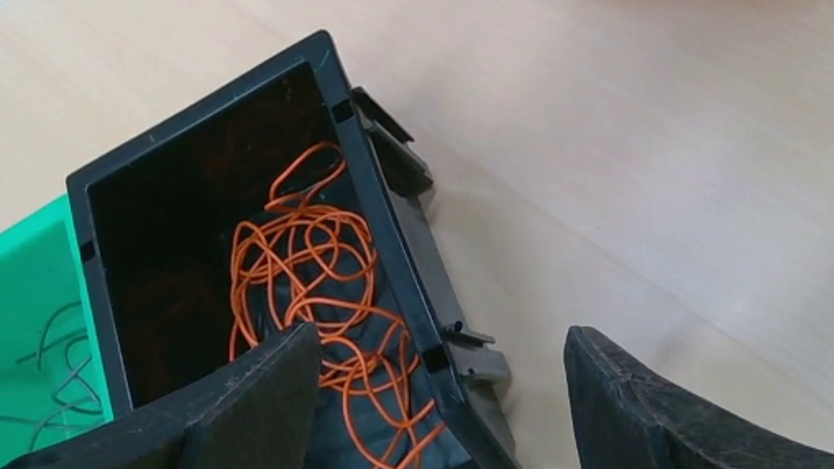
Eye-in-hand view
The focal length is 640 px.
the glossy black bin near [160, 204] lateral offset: 4.8 inches to the left
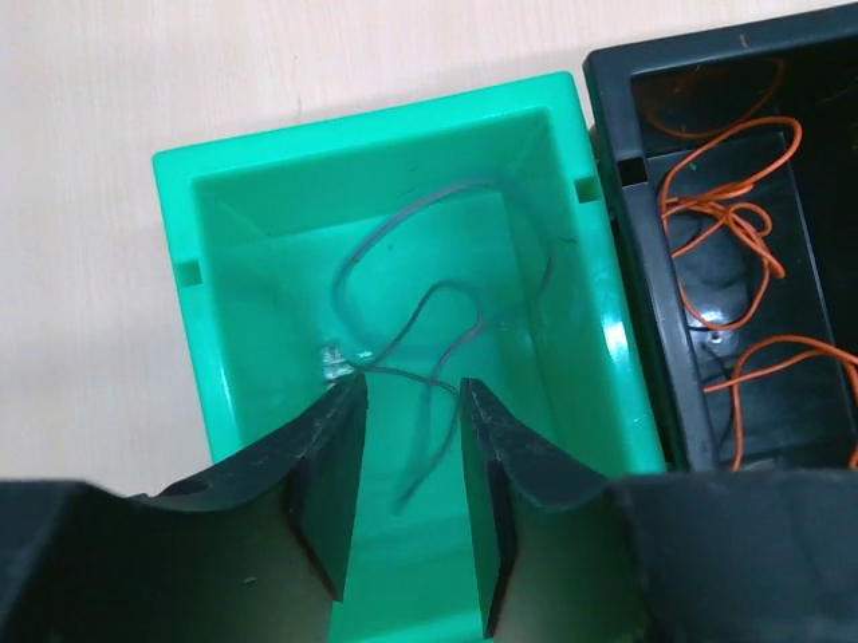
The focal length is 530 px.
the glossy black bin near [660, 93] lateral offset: 2.8 inches to the right
